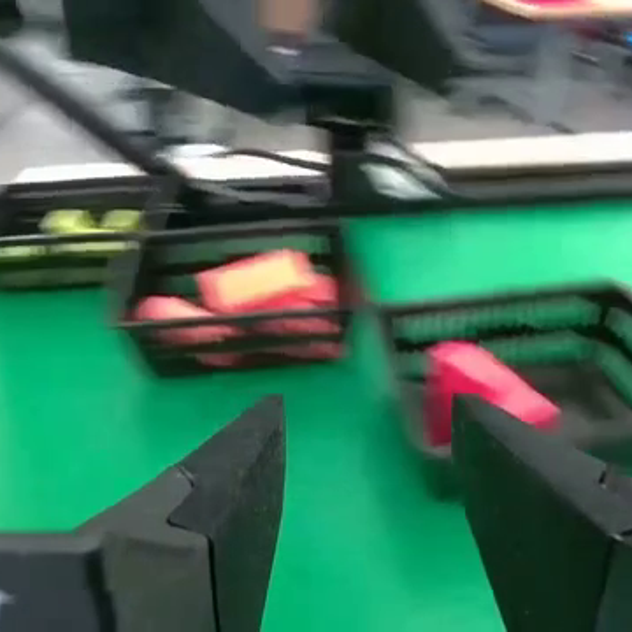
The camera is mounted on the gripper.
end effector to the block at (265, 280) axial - 24.2 cm.
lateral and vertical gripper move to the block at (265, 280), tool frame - Left 4.0 cm, down 4.5 cm.
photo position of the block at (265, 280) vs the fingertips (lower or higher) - Higher.
